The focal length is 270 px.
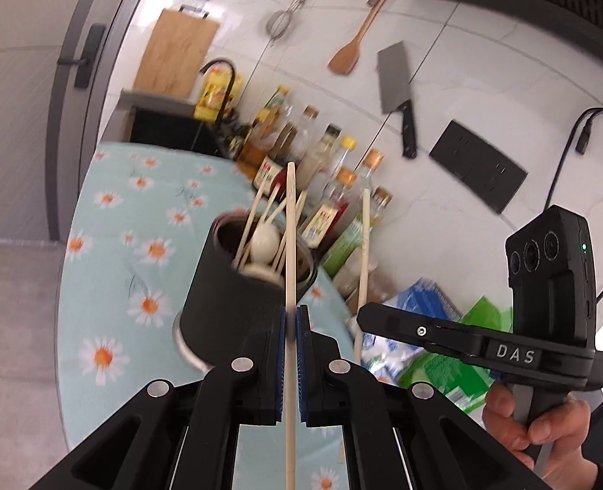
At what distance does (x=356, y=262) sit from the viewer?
484mm

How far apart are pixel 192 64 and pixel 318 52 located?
1.761 ft

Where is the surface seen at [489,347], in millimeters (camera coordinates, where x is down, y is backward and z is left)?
(49, -99, -91)

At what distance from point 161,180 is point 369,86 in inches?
20.88

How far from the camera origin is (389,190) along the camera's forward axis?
0.517 meters

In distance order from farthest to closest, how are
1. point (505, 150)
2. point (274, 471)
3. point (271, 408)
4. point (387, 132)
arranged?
point (387, 132) > point (505, 150) > point (274, 471) > point (271, 408)

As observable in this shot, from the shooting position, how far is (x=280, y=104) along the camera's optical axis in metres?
0.678

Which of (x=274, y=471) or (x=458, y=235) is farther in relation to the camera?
(x=458, y=235)

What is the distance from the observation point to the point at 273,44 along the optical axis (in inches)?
35.61

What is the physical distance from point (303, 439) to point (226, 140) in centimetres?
92.0

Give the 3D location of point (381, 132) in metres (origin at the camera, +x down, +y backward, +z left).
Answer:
(-0.243, -0.531, -0.174)

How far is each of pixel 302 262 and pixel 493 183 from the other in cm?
34.6

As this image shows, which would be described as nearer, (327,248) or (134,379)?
(134,379)

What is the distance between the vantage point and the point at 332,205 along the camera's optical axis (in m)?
0.507

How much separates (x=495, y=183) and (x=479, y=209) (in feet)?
0.171

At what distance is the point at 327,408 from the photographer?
0.217 feet

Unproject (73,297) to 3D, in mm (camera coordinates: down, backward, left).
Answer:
(66, -241, 284)

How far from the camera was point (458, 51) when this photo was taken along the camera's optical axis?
1.199 ft

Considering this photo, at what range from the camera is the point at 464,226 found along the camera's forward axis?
0.397 metres

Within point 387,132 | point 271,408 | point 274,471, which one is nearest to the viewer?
point 271,408

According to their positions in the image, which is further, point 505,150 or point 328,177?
point 328,177

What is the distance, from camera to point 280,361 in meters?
0.084

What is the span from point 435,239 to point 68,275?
582mm
